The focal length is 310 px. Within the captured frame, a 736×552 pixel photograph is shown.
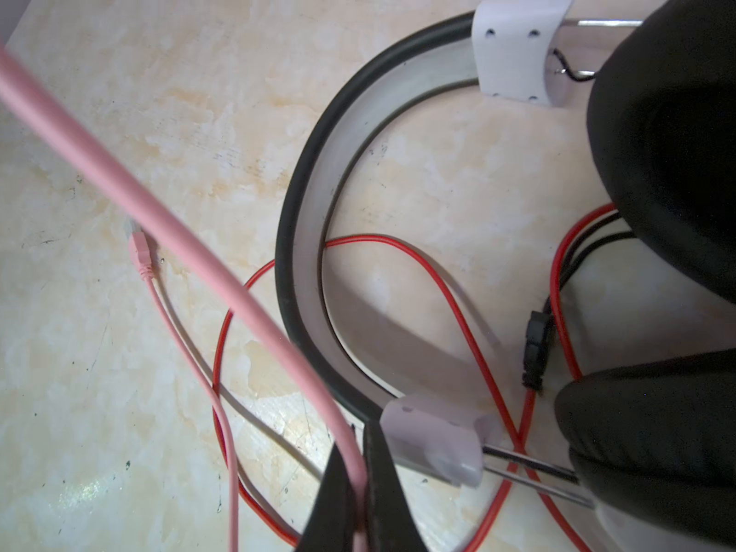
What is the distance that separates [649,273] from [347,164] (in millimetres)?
148

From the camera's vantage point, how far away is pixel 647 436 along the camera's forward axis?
0.224 feet

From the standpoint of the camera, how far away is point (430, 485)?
14.5cm

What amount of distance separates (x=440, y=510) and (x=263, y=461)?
93mm

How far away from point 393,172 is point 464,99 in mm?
55

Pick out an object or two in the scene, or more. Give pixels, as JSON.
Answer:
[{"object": "pink cord", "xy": [130, 191]}]

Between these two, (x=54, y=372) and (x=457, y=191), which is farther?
(x=54, y=372)

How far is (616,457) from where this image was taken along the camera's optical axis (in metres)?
0.075

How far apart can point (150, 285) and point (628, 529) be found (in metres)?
0.262

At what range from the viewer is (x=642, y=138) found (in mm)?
102

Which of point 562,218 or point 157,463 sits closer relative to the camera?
point 562,218

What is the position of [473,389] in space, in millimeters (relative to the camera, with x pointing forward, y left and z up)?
(147, -48, -49)

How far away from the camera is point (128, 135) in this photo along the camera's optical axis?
0.852 ft

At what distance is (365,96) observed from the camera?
0.496 feet

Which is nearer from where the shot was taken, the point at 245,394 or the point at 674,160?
the point at 674,160

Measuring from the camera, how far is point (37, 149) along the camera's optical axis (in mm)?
302

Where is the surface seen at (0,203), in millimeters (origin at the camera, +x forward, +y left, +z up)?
(304, 380, 70)

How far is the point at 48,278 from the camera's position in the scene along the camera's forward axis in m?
0.258
